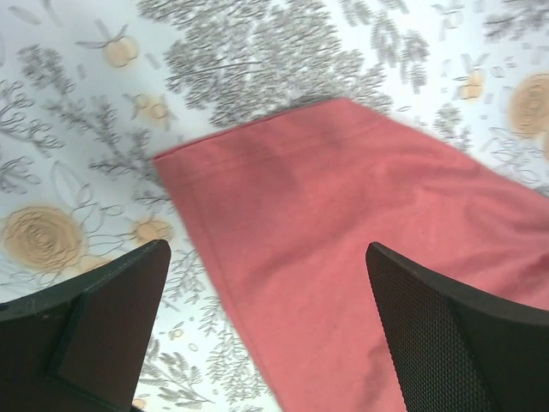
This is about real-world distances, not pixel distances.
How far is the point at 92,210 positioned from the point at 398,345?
158mm

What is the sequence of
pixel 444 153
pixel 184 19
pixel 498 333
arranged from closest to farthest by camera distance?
1. pixel 498 333
2. pixel 184 19
3. pixel 444 153

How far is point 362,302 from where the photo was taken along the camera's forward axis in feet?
0.796

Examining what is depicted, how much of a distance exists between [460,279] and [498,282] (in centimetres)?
4.0

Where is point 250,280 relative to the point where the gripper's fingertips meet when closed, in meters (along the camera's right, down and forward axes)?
(-0.009, 0.027, 0.065)

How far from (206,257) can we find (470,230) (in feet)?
0.611

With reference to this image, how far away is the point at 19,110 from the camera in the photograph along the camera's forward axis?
0.153m

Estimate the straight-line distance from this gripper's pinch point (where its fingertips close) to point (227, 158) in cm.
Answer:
5.9

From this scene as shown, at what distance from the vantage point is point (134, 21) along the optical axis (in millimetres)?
150

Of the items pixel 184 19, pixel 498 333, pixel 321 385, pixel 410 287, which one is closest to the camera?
pixel 498 333

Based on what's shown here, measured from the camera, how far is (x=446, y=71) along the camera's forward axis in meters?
0.190

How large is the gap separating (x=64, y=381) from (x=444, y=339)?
9.1 centimetres

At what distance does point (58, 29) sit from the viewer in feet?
0.475

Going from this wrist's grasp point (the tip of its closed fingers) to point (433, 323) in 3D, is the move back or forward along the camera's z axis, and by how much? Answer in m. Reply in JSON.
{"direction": "back", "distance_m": 0.060}

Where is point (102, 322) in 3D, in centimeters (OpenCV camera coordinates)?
(-4.6, 3.1, 9.2)

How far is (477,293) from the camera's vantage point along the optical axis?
0.289 feet

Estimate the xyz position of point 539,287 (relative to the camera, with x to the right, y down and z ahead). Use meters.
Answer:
(0.228, 0.065, 0.279)

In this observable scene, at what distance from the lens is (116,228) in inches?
7.23

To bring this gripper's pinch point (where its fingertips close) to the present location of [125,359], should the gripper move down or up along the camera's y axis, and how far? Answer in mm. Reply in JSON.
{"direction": "down", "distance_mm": 30}

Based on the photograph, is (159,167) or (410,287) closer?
(410,287)

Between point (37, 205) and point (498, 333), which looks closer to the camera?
point (498, 333)

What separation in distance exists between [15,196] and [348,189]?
0.180m

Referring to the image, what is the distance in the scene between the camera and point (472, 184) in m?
0.224

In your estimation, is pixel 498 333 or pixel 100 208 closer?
pixel 498 333

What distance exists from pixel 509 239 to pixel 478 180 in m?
0.065

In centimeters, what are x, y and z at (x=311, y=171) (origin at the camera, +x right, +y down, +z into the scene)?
(2.5, -2.2, 19.5)

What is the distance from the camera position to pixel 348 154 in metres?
0.196
